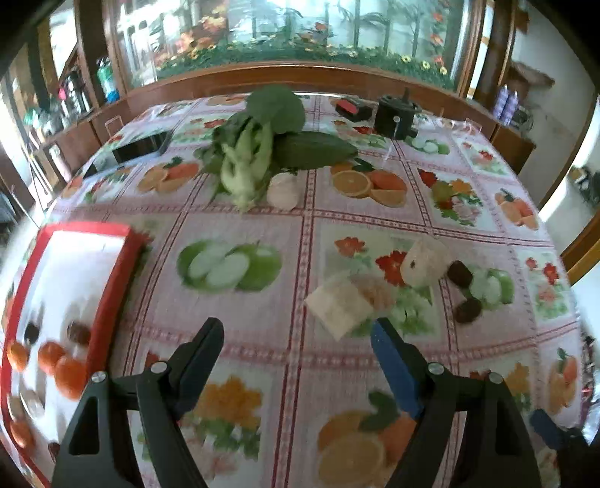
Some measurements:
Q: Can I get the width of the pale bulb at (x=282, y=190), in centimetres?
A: Roughly 2.8 cm
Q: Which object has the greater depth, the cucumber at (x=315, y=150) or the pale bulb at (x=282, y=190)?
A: The cucumber
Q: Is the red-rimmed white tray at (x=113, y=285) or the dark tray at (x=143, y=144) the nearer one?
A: The red-rimmed white tray
